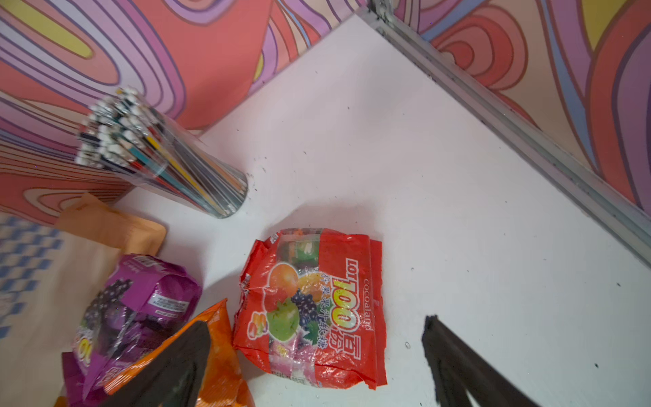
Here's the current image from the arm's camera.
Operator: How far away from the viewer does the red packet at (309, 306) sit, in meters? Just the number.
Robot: 0.228
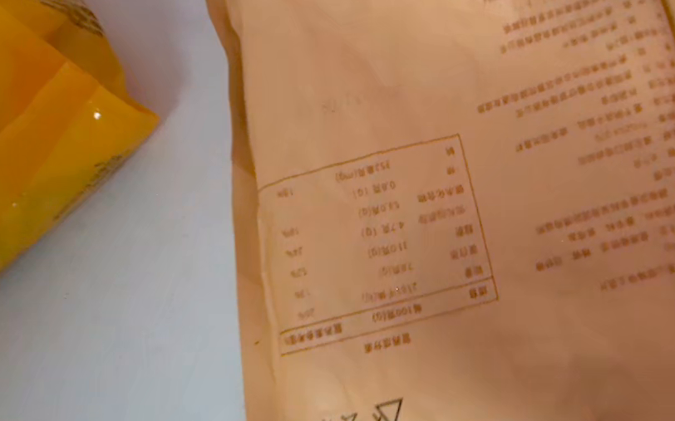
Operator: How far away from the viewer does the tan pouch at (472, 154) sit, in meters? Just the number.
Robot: 0.169
